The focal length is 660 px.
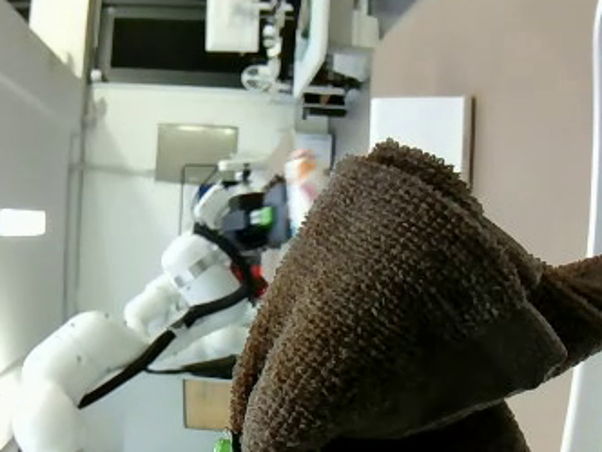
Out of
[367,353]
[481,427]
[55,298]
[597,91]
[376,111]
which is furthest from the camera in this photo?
[55,298]

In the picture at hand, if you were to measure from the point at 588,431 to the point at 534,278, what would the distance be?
305mm

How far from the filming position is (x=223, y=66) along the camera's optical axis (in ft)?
17.553

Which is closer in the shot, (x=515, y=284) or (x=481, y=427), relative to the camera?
(x=515, y=284)

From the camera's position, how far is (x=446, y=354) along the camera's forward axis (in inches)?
4.65

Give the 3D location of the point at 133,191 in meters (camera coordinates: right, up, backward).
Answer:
(-1.355, 0.290, -5.273)

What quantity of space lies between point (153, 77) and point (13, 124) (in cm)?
157.3

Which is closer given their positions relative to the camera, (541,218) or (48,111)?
(541,218)

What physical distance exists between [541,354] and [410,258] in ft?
0.109

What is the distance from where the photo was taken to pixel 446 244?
4.58 inches

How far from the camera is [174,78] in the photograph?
5300 mm

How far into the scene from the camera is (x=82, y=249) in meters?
5.219

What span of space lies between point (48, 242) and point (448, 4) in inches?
177.51

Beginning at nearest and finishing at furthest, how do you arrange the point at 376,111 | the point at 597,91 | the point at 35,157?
the point at 597,91, the point at 376,111, the point at 35,157

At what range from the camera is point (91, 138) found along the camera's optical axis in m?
5.218

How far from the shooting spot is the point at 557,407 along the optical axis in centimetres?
45.1

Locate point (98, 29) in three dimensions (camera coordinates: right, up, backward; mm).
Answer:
(-1647, 1651, -5189)

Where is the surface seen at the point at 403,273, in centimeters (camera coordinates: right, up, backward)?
(1.8, -0.8, -11.6)

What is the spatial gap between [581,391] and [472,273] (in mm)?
311

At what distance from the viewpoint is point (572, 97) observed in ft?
1.510

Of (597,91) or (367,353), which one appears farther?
(597,91)

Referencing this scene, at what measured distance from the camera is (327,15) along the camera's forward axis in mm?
1774
